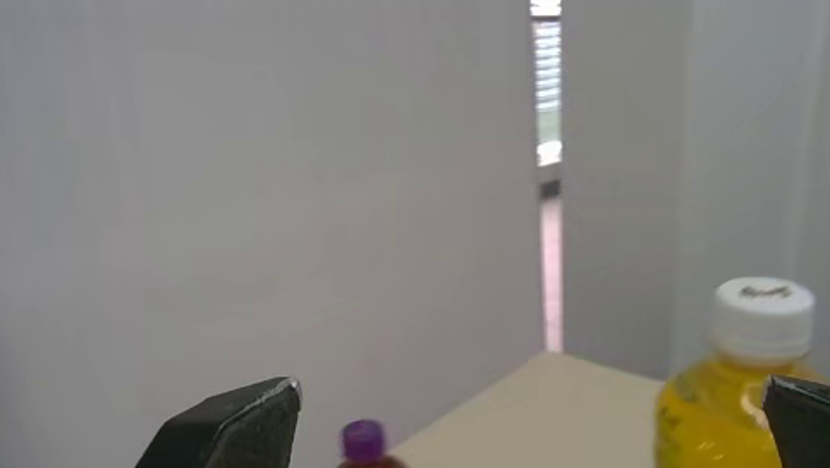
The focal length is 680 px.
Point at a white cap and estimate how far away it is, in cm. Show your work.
Pixel: (760, 314)
Edges: (713, 315), (812, 322)
Size in pixels = sqrt((812 - 713)^2 + (322 - 315)^2) = 99 px
Physical size ≈ 2.8 cm
Depth = focal length * physical size / size in pixels = 680 * 2.8 / 99 = 19.2 cm
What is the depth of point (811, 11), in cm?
86.8
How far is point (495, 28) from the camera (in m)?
0.835
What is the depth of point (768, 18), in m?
0.843
